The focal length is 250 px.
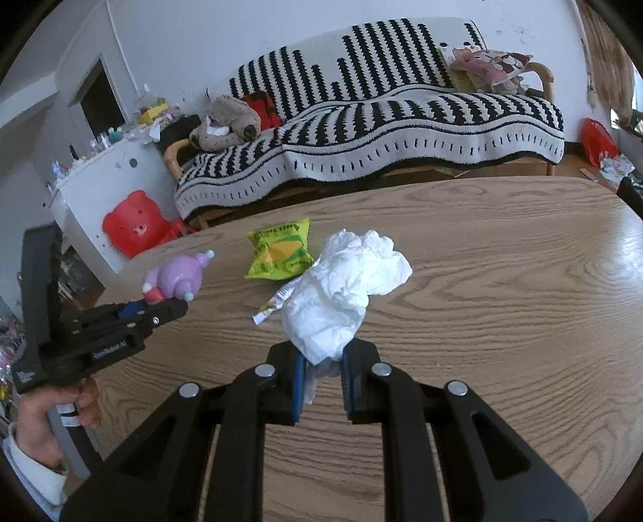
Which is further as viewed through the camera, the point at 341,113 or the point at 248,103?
the point at 248,103

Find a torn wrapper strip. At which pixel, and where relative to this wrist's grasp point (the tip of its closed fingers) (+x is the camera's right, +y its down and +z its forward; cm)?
(273, 305), offset (-5.0, 0.6, 11.3)

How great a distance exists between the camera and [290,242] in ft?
0.832

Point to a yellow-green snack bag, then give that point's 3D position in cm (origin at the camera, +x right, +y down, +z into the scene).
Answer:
(281, 251), at (-4.2, -1.2, 25.1)

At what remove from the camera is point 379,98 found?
3.162 ft

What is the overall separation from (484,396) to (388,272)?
11.4 cm

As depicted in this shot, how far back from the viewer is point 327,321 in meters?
0.102

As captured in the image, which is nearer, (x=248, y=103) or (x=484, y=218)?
(x=484, y=218)

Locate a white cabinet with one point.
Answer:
(101, 189)

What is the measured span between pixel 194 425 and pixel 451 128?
0.838m

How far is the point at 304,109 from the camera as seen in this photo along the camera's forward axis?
108.3 centimetres

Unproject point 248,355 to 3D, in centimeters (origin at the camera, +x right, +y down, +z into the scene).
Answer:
(-6.9, 8.7, 21.3)

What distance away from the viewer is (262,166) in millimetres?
808

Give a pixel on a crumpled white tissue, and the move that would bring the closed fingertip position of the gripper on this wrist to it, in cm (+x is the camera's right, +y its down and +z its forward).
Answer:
[342,293], offset (0.7, -2.3, -2.3)

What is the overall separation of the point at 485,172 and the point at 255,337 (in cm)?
85.9

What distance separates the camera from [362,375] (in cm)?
8.2

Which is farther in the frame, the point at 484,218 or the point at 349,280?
the point at 484,218

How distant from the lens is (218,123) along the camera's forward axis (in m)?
1.052

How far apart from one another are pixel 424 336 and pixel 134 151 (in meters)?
1.721

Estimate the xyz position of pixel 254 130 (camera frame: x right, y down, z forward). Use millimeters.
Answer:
(-288, -559, 903)

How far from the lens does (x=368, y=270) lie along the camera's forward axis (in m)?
0.121

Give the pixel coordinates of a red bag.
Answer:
[599,141]

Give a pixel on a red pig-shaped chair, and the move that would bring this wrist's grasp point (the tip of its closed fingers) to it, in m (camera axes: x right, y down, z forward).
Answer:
(135, 225), offset (-0.993, -0.238, 0.889)
